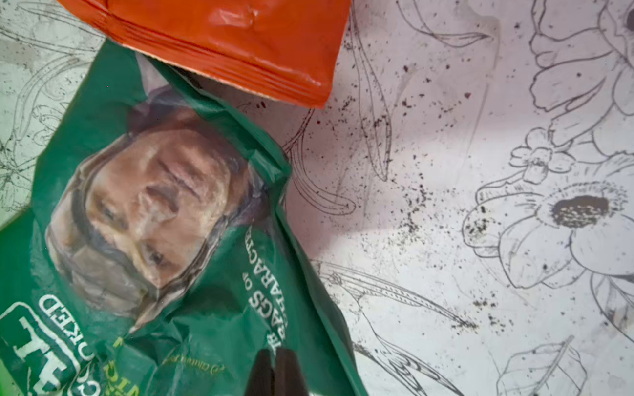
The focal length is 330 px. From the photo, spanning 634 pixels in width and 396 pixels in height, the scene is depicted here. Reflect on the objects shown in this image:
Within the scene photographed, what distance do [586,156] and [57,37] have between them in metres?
0.260

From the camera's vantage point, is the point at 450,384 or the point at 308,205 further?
the point at 450,384

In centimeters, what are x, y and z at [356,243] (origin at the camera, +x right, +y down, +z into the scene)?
(1.9, 2.2, 17.9)

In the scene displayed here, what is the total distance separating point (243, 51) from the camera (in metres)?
0.119

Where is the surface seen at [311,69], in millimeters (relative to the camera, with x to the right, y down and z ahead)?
(-3, -45, 121)

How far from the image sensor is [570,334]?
0.189 meters

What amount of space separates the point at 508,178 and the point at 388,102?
0.066m

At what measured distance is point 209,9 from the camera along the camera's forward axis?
0.384ft

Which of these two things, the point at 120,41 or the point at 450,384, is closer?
the point at 120,41

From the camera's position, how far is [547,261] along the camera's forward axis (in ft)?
0.584

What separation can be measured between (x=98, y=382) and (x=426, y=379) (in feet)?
0.605

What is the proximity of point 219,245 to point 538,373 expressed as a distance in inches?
7.16

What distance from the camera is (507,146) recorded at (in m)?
0.162

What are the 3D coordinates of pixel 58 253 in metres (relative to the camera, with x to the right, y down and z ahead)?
(-0.120, 0.024, 0.140)

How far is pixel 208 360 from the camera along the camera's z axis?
6.34 inches

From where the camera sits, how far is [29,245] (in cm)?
17.4

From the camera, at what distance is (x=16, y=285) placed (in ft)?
0.586

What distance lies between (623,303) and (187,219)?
21.2 cm

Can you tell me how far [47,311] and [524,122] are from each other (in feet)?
0.870

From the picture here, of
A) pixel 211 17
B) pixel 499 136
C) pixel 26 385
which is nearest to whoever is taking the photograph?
pixel 211 17

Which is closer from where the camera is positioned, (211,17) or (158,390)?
(211,17)

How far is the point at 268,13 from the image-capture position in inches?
4.61

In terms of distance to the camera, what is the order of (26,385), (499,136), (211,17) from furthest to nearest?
(26,385)
(499,136)
(211,17)
